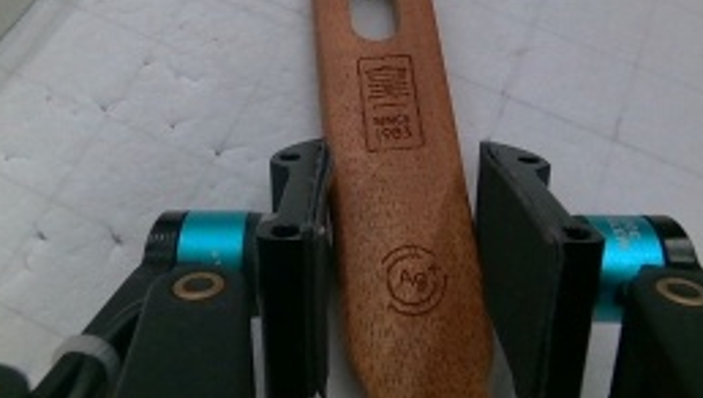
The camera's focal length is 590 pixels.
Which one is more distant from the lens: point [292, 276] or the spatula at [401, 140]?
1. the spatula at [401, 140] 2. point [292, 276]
1
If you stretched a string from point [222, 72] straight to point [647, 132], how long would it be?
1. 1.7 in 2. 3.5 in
2
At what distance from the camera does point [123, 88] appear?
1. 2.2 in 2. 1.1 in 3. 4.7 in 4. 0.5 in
3
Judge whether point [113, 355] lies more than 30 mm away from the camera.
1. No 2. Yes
2
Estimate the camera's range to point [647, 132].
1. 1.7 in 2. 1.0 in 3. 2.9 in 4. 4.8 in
4
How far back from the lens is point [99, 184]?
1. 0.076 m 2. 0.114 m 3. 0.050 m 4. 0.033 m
2
